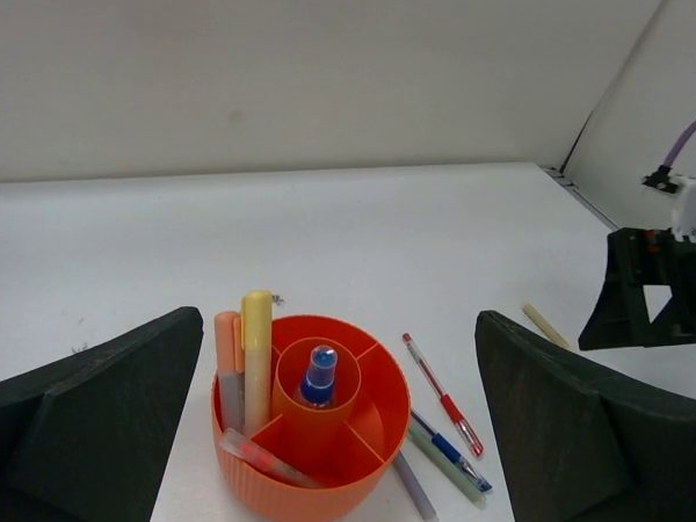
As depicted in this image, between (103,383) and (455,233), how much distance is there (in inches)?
24.74

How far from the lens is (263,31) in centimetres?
56.2

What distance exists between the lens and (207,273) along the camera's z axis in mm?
528

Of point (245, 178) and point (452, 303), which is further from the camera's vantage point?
point (245, 178)

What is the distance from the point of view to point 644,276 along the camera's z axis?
37.9 centimetres

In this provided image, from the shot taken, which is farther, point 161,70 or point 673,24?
point 673,24

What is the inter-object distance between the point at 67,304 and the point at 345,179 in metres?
0.430

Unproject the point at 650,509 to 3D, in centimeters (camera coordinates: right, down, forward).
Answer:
(4.3, 3.6, 6.4)

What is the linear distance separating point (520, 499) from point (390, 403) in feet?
0.893

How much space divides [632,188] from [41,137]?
3.155 feet

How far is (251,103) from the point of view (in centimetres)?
62.2

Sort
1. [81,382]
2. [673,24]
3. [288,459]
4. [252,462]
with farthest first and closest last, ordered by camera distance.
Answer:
[673,24], [288,459], [252,462], [81,382]

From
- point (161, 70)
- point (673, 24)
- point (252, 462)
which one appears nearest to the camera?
point (252, 462)

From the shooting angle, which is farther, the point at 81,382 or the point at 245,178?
the point at 245,178

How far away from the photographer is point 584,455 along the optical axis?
0.078m

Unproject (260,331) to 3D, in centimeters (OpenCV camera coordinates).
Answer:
(-6.2, 5.0, 32.4)

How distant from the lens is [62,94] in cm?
52.8

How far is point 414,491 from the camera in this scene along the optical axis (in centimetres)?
38.0

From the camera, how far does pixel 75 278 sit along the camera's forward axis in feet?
1.597

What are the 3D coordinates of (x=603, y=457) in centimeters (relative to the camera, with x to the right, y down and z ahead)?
(4.1, 3.2, 7.2)

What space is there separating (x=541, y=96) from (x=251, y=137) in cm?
52.3

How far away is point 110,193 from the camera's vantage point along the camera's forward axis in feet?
1.964

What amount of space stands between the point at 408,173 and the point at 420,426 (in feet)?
1.551
